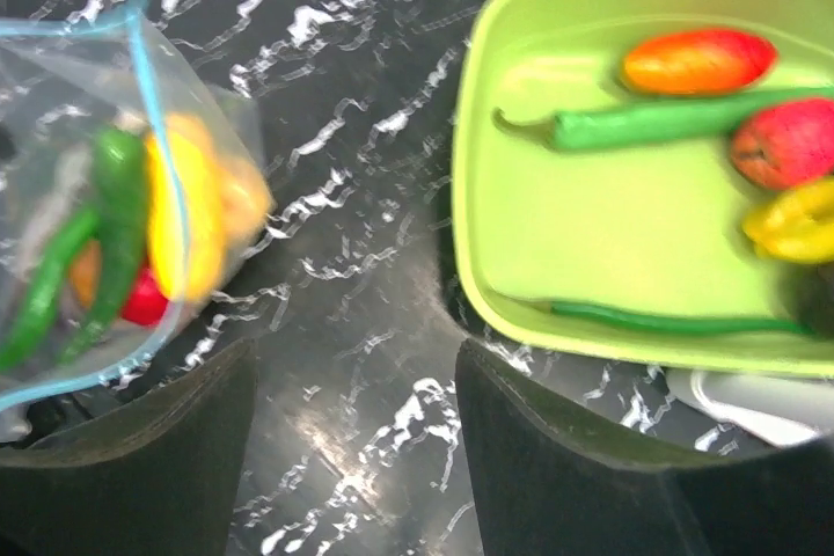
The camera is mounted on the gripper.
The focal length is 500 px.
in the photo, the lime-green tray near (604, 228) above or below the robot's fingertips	Above
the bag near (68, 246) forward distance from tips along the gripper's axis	123mm
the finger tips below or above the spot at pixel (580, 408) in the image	Above
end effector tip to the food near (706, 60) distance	394mm
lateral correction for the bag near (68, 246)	Left
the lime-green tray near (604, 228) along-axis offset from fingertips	221mm
